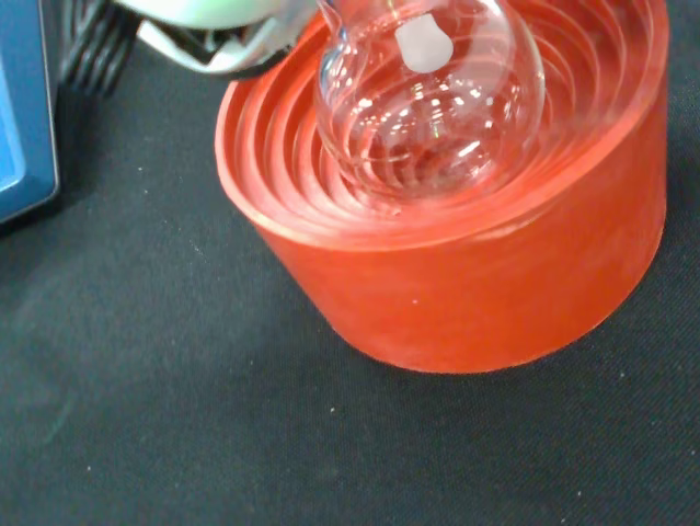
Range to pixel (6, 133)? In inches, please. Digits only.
8.8
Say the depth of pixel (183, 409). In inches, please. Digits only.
6.8
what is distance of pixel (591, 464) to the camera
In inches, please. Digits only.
5.2
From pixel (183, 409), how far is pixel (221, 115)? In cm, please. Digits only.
7.5
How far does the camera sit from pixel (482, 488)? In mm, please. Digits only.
135
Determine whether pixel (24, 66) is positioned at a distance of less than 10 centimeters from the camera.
no
